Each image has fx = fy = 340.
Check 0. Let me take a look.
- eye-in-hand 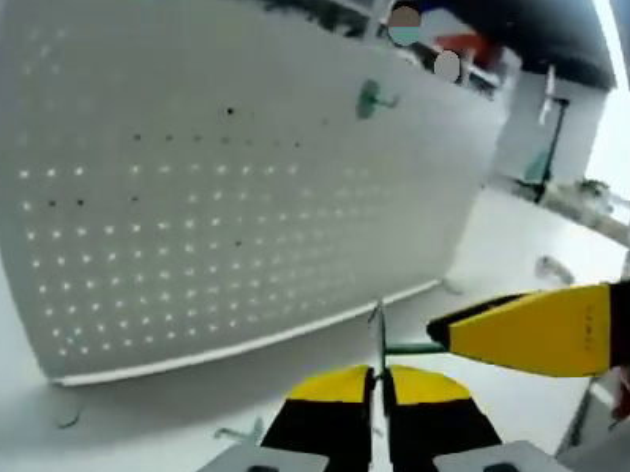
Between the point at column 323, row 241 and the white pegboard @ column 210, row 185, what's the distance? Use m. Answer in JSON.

{"value_m": 0.164}

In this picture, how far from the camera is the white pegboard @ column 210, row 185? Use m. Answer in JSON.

{"value_m": 0.292}

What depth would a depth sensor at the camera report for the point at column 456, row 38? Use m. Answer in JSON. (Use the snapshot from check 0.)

{"value_m": 3.460}

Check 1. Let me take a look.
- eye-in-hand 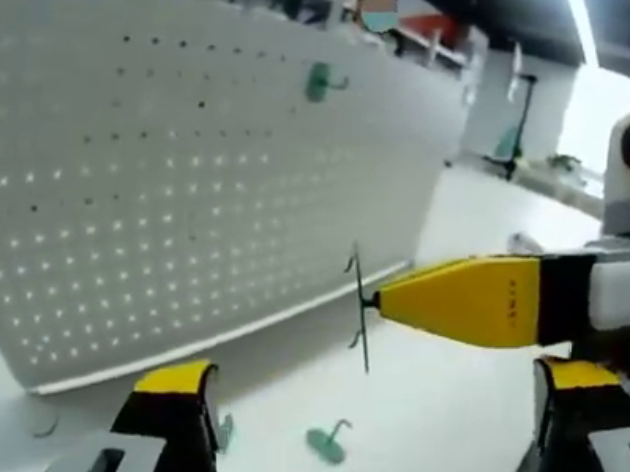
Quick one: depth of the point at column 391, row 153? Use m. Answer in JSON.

{"value_m": 0.476}

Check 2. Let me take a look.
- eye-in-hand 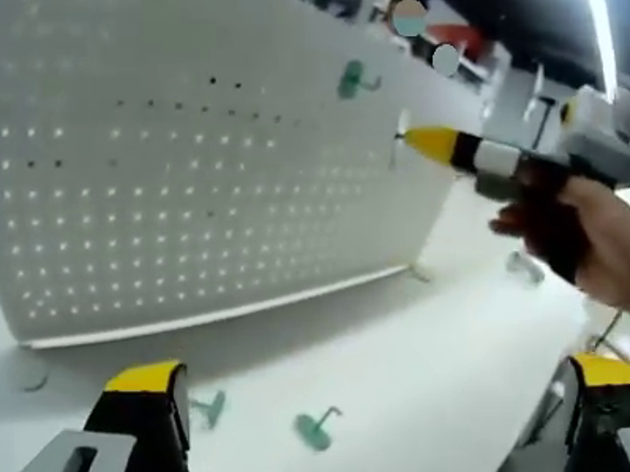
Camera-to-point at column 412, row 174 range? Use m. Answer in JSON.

{"value_m": 0.514}

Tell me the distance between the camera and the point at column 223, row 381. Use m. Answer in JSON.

{"value_m": 0.336}

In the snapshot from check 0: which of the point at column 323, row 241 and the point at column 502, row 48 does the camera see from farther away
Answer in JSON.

{"value": "point at column 502, row 48"}

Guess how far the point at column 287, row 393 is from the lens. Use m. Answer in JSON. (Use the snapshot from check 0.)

{"value_m": 0.356}

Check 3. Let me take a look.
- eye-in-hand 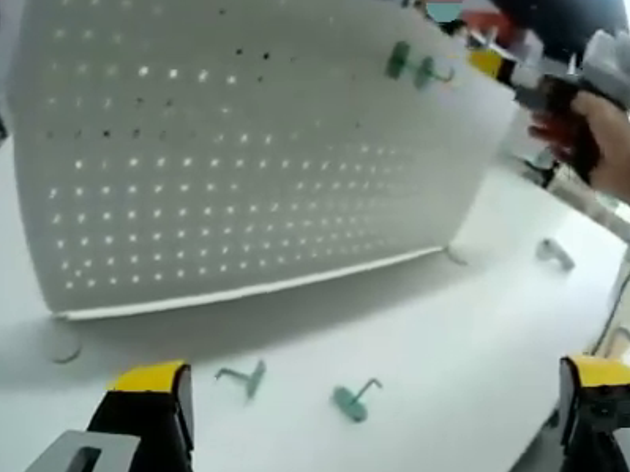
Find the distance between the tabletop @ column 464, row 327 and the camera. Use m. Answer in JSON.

{"value_m": 0.466}

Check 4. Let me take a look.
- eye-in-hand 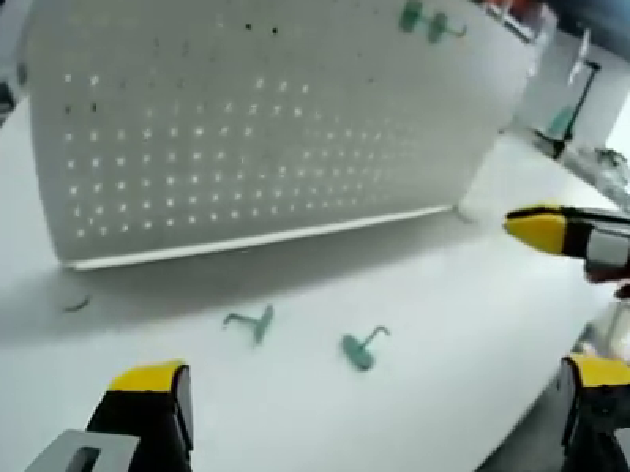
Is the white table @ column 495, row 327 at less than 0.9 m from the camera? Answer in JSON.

{"value": true}

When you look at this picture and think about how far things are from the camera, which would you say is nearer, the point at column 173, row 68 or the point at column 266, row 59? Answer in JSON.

{"value": "point at column 173, row 68"}

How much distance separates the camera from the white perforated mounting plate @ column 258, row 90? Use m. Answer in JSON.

{"value_m": 0.296}

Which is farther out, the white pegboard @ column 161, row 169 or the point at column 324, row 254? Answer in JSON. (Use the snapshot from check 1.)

{"value": "point at column 324, row 254"}

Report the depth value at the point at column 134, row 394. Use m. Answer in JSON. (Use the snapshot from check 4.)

{"value_m": 0.079}

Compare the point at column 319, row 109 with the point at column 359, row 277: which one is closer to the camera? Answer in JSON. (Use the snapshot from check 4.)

{"value": "point at column 319, row 109"}

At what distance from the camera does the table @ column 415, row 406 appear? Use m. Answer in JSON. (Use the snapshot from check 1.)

{"value_m": 0.349}

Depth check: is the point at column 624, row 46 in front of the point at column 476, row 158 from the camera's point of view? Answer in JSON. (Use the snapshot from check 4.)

{"value": false}

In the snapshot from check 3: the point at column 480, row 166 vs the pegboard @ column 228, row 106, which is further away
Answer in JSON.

{"value": "point at column 480, row 166"}

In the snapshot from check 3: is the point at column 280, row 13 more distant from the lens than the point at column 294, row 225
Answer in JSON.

{"value": false}

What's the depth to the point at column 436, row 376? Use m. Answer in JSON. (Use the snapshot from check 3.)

{"value_m": 0.373}

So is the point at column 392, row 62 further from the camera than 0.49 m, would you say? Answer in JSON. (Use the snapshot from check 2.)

{"value": false}

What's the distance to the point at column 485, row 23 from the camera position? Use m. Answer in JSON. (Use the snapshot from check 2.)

{"value_m": 3.424}

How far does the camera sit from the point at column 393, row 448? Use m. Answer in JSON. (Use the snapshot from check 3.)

{"value_m": 0.279}

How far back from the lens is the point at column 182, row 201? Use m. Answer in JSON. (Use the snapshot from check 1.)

{"value_m": 0.297}

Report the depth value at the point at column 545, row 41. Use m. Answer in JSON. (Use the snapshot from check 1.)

{"value_m": 3.518}

